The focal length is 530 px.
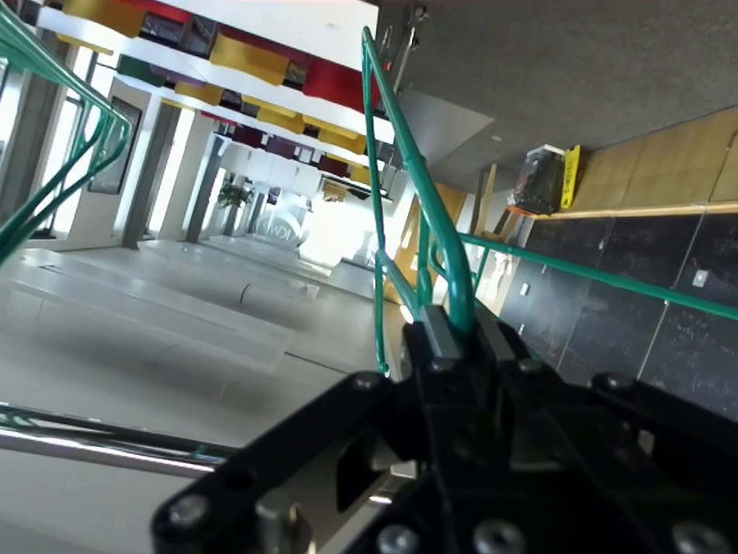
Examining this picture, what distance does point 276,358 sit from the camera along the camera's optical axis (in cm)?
357.0

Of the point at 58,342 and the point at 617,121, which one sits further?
the point at 617,121

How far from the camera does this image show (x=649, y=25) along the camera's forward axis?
2.70 meters

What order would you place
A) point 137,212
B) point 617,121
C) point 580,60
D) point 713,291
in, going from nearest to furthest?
point 713,291 < point 580,60 < point 617,121 < point 137,212

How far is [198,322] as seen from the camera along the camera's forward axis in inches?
146.53

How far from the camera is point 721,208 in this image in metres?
3.06

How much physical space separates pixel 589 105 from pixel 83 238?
613.0cm

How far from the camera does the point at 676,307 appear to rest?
10.402 ft

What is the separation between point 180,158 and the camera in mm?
7853

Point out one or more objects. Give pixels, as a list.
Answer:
- ceiling [129,338]

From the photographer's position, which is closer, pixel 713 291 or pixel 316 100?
pixel 713 291

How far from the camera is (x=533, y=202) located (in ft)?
18.41

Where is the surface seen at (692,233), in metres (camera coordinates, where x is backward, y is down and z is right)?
(-3.244, -0.262, 1.948)

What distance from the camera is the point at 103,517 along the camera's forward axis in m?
2.12

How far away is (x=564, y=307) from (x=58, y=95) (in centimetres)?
519.2

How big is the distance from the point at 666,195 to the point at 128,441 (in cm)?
403.1

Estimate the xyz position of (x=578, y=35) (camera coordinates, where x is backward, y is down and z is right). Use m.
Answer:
(-3.018, -1.365, 1.182)

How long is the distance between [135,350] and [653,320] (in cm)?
366.4
